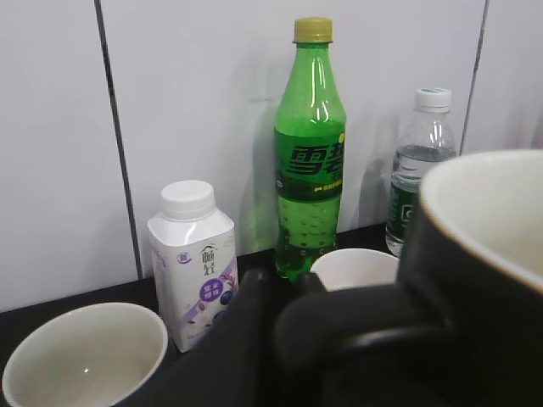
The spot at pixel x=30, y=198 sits 33.4 cm from the camera.
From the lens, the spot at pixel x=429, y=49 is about 44.9 cm away.
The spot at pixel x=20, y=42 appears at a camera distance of 29.1 cm.
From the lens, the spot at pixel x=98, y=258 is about 37.7 cm away.
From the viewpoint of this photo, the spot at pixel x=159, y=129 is 35.6 cm away.
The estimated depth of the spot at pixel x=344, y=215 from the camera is 48.3 cm.
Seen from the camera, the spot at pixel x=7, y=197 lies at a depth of 32.7 cm.
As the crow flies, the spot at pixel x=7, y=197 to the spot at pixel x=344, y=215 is 33.1 cm.
